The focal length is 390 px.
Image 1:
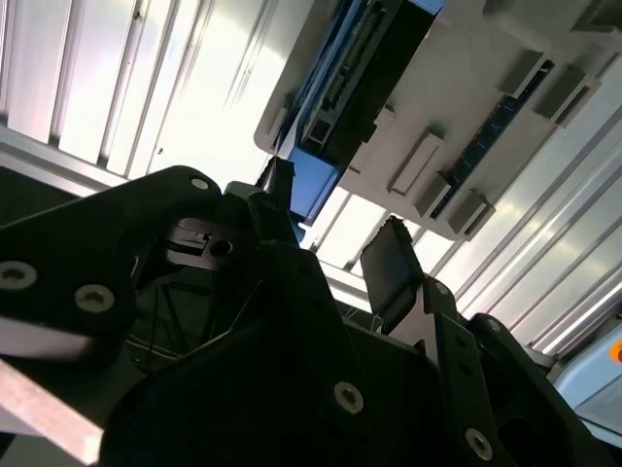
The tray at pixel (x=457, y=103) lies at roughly 29.0 cm from the camera.
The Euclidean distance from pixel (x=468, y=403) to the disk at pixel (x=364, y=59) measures 11.7 cm.
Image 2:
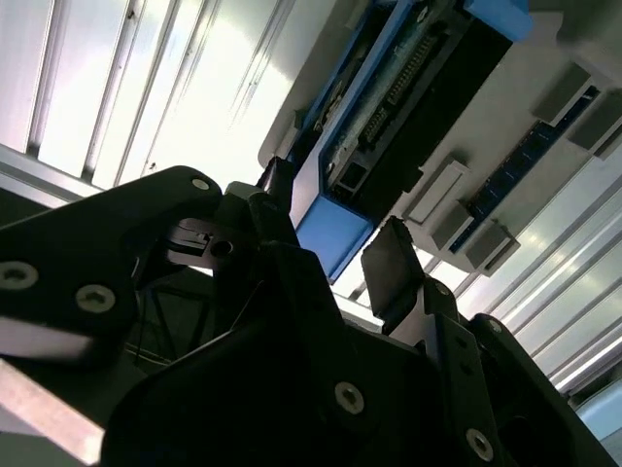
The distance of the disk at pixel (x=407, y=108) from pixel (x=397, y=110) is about 0.3 cm.
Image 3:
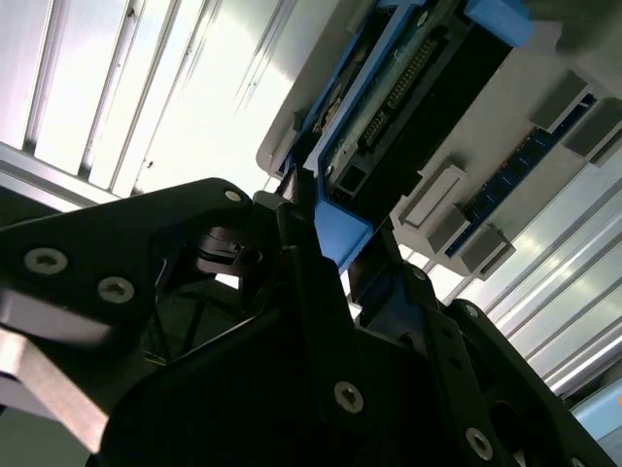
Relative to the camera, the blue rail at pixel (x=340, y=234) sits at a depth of 12.6 cm.
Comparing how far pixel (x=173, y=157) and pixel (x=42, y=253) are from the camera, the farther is pixel (x=173, y=157).
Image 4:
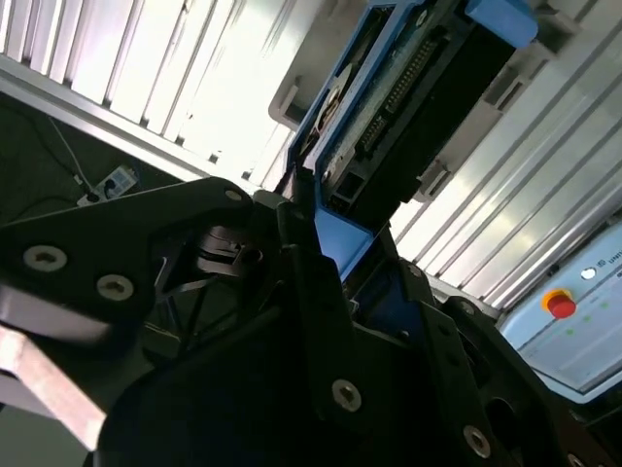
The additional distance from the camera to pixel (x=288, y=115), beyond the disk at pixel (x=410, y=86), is 27.9 cm.
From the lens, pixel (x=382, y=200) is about 11.7 cm away.
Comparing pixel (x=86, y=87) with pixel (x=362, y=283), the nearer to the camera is pixel (x=362, y=283).
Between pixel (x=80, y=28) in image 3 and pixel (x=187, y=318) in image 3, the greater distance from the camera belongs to pixel (x=187, y=318) in image 3.
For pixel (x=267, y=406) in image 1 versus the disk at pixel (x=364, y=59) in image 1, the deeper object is the disk at pixel (x=364, y=59) in image 1.
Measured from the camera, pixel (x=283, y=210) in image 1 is 11.4 cm away.
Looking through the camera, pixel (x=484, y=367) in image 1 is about 10.5 cm away.
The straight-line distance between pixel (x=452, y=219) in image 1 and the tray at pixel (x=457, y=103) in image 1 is 9.8 cm.
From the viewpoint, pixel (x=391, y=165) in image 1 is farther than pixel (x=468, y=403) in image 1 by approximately 23.9 cm.
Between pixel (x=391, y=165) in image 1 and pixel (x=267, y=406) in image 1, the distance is 27.2 cm.
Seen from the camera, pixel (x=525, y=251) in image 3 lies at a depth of 32.2 cm.
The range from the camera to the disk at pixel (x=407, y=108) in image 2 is 11.2 cm.
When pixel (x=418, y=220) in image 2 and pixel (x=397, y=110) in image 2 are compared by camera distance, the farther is pixel (x=418, y=220) in image 2.
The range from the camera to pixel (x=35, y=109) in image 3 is 26.2 cm.
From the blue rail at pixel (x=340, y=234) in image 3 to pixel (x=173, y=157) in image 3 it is 19.7 cm.
